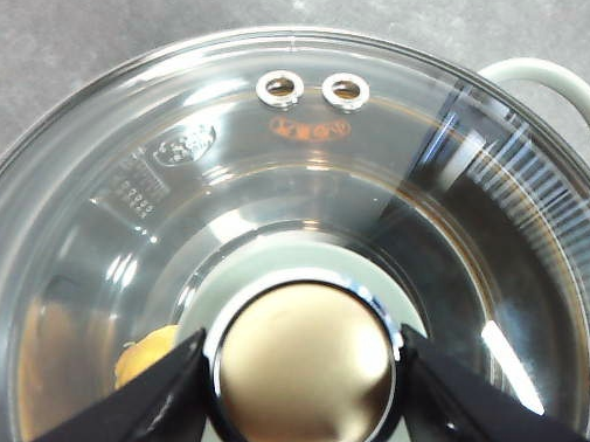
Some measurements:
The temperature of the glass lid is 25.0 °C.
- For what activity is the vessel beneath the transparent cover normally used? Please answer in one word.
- Cooking
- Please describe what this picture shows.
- The picture shows a close view from above of a pot on a grey surface, covered by a clear glass lid with a shiny gold-toned knob that is positioned between dark gripper fingers.
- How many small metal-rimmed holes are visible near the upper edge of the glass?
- Two holes
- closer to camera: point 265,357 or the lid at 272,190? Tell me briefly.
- Of point 265,357 and the lid at 272,190, the shallower in depth is point 265,357.
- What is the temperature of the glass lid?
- 25.0 °C
